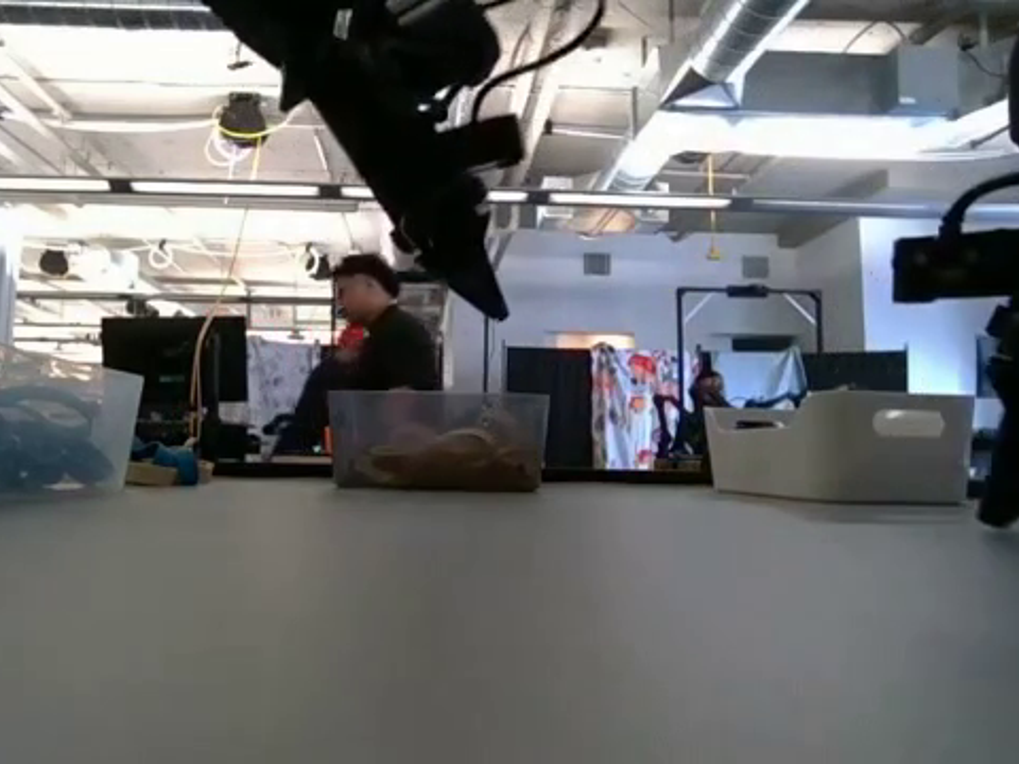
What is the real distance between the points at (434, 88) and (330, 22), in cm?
8.1
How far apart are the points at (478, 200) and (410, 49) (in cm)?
13.8
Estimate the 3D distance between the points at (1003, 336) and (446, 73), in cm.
36.1
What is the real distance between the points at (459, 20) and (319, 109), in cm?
11.3
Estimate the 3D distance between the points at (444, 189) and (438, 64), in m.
0.126
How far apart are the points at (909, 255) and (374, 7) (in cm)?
34.6
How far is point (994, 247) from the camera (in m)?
0.305
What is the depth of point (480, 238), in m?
0.463
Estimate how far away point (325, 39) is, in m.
0.475
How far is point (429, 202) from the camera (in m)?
0.405
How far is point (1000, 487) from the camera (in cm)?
30.9
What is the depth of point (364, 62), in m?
0.457
